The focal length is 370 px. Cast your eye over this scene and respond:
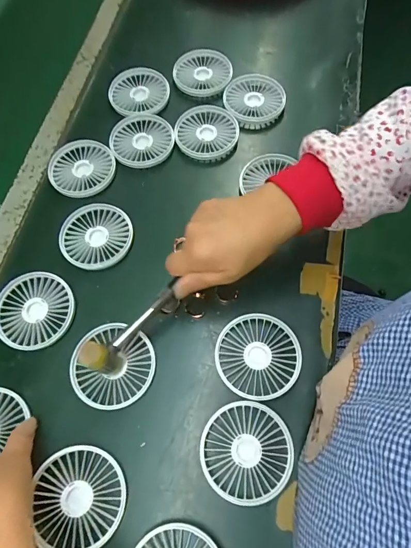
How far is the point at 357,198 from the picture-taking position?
0.331 meters

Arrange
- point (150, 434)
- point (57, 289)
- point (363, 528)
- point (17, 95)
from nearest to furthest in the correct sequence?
point (363, 528)
point (150, 434)
point (57, 289)
point (17, 95)

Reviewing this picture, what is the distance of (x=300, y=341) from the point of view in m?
0.399

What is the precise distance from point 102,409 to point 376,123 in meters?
0.378

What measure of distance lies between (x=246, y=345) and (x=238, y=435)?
90 mm

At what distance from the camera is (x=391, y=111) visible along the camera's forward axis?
0.330 metres

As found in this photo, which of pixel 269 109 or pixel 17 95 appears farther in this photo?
pixel 17 95

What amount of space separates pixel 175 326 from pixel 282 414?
0.145 m

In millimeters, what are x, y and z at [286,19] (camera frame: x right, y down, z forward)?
(126, -393, 572)

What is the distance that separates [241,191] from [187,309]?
171 millimetres

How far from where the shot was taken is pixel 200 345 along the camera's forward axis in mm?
408

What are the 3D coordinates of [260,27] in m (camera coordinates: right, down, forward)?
(0.087, -0.389, 0.584)

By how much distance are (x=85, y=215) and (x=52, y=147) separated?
4.59 inches

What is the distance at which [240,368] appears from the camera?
39.1 centimetres

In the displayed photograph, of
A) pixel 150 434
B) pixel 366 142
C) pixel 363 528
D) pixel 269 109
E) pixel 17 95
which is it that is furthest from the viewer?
pixel 17 95

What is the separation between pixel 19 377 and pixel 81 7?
73.0 cm

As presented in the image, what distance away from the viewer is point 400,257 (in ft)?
3.739

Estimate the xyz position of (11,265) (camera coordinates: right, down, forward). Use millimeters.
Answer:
(-229, -10, 437)

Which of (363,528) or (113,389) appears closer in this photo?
(363,528)

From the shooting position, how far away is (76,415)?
373mm

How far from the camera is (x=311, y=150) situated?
1.122 ft

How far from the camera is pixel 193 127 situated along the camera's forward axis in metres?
0.506

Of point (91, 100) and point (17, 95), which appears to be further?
point (17, 95)
